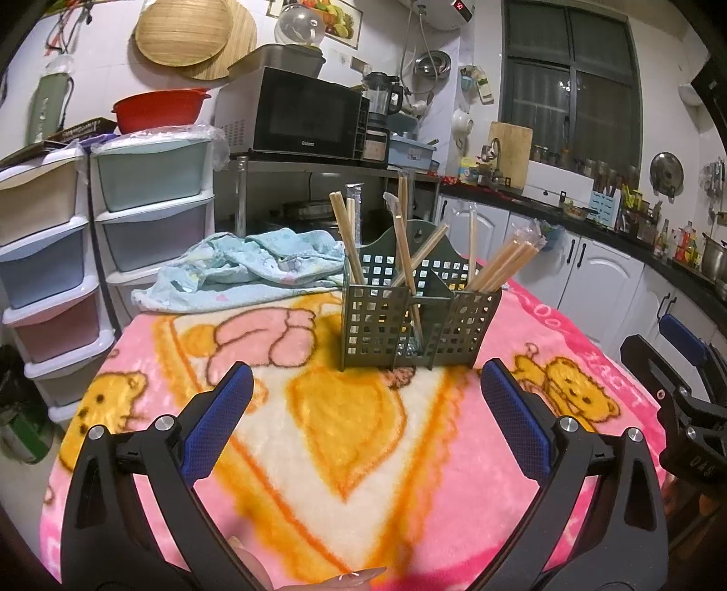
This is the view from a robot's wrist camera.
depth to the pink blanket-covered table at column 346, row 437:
22.7 centimetres
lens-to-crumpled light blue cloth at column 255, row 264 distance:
46.9 centimetres
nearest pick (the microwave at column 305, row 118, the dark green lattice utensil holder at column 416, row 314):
the dark green lattice utensil holder
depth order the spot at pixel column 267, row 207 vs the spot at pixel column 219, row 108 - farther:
the spot at pixel column 267, row 207
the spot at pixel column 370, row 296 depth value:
27.7 centimetres
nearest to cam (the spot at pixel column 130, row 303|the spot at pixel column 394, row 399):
the spot at pixel column 394, row 399
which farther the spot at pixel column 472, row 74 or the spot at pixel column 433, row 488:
the spot at pixel column 472, row 74
